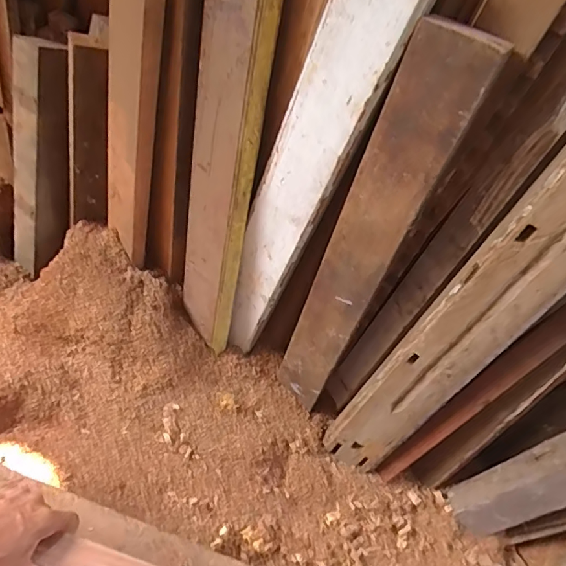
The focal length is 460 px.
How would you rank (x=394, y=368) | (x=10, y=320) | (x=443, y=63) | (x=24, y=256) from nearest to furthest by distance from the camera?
(x=443, y=63) < (x=394, y=368) < (x=10, y=320) < (x=24, y=256)

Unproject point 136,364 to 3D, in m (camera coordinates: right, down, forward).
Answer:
(-0.341, 0.191, 1.063)

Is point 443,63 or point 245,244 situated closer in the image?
point 443,63

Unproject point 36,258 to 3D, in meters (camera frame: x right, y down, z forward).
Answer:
(-0.652, -0.064, 1.205)

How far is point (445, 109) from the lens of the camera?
26.18 inches

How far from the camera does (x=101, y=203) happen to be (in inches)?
44.69

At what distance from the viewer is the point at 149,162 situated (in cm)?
101.9

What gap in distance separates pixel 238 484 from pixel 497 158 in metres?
0.858

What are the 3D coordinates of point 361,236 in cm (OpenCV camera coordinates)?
(14.5, -8.7, 84.6)

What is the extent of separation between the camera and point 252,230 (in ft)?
3.204

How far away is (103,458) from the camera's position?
3.167 feet

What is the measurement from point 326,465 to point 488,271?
2.096ft

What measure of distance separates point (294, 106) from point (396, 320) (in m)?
0.518

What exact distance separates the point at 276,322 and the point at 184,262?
28.2 cm

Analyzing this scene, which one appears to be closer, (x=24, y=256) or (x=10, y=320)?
(x=10, y=320)

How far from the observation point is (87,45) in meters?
0.891

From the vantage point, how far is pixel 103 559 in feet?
1.787

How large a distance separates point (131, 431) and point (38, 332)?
0.313m

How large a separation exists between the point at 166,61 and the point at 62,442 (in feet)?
2.672

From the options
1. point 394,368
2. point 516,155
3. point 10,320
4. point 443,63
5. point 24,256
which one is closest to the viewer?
point 443,63

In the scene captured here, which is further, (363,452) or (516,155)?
(363,452)

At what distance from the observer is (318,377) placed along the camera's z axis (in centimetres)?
111.7

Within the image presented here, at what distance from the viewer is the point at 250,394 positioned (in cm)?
114.8
